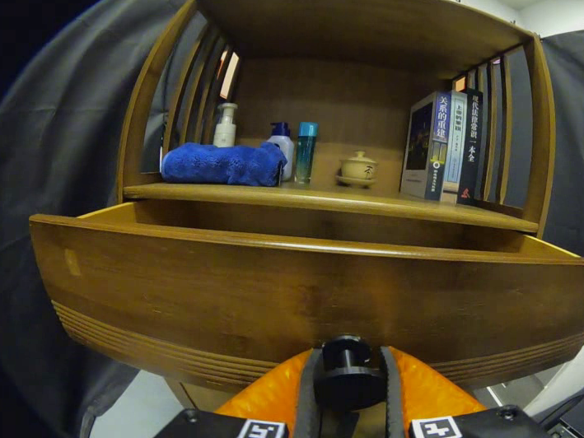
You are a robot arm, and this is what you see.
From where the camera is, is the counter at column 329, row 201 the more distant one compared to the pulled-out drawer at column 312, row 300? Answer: yes
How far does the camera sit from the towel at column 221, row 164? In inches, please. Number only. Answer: 14.3
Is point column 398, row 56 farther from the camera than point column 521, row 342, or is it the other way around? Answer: point column 398, row 56
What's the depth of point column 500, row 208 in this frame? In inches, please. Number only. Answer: 12.7
